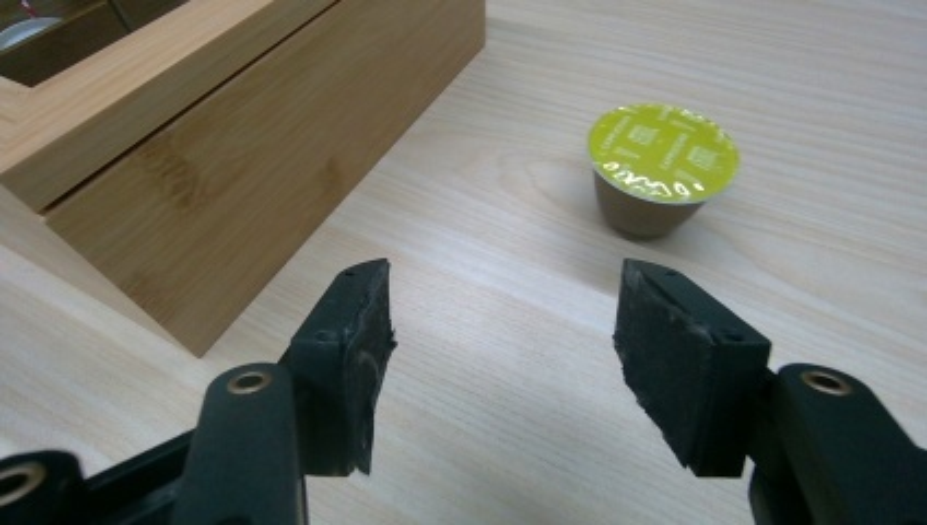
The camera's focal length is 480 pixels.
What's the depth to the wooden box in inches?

5.3 inches.

